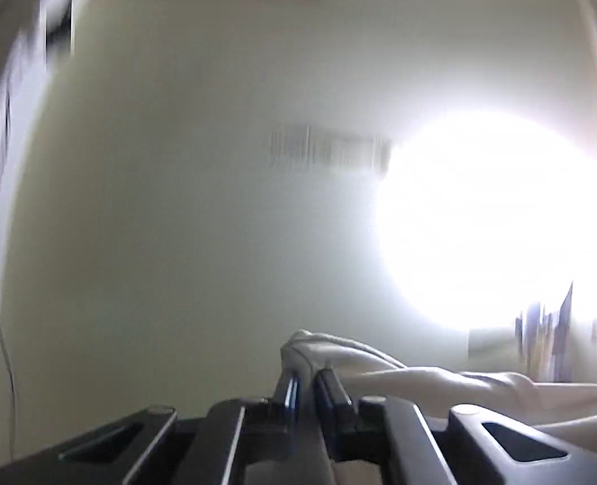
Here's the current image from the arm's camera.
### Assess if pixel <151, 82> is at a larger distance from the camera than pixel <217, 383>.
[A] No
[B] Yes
B

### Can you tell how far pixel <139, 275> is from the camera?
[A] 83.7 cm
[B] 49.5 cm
A

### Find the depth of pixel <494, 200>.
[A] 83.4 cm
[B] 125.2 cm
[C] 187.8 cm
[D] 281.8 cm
A

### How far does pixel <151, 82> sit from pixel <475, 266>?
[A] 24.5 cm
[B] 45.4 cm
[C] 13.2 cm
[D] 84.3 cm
D

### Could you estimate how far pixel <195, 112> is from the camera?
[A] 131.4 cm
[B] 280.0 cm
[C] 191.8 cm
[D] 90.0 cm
D

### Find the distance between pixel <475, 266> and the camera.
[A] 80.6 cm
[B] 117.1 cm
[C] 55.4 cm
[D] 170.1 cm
A

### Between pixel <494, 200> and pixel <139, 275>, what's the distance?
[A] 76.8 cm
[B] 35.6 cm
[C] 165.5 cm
A

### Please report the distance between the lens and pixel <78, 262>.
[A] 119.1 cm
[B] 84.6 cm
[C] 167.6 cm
B

